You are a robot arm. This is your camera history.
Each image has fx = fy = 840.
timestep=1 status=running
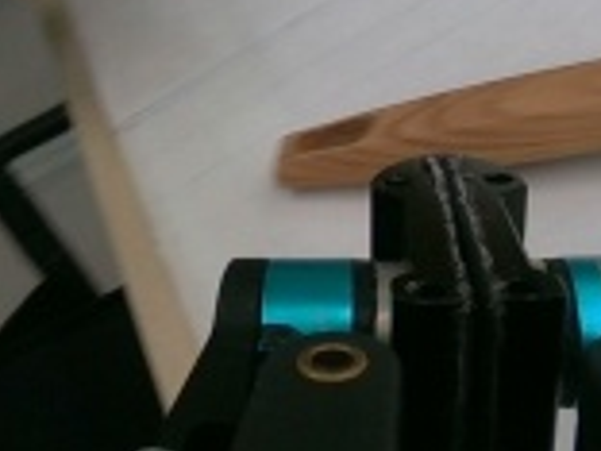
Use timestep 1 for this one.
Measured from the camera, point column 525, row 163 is 7.8 in away.
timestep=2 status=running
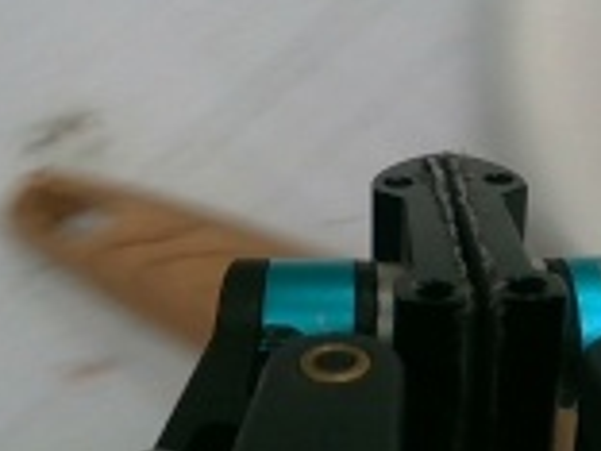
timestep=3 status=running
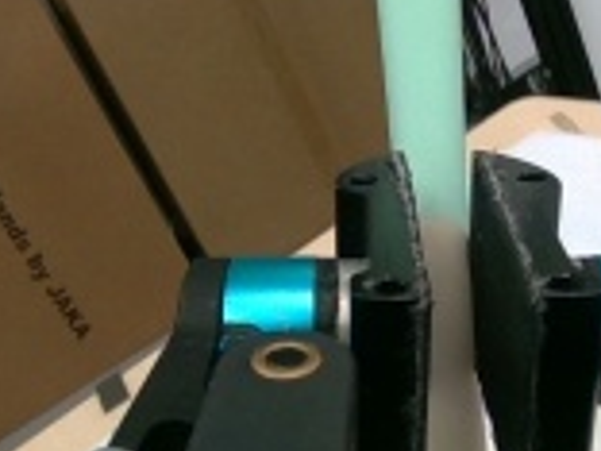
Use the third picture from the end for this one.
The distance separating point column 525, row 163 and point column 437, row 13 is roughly 2.8 in.
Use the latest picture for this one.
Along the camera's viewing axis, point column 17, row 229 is 76.1 in out.
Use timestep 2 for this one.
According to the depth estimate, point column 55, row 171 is 7.2 in from the camera.
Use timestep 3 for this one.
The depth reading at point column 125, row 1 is 75.1 in.
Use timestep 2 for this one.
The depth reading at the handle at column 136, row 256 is 6.3 in.
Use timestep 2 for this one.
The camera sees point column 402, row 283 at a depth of 3.1 in.
